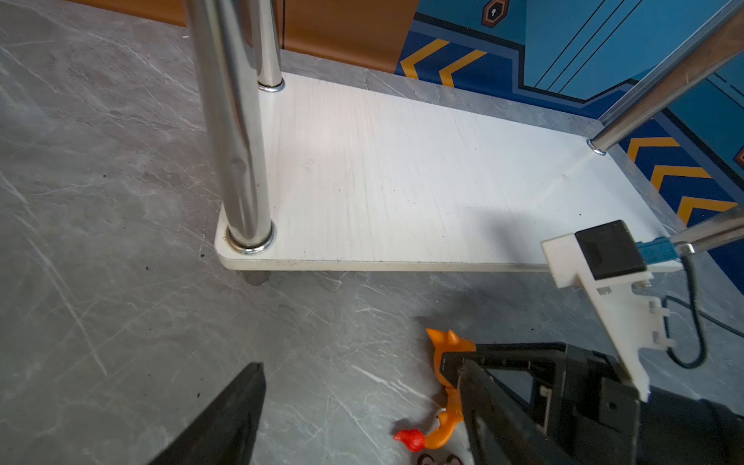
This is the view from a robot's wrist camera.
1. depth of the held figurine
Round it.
approximately 9 in
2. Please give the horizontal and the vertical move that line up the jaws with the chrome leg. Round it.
left 2 in and up 3 in
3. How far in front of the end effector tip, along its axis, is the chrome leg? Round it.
approximately 2 in
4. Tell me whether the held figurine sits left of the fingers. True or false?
false
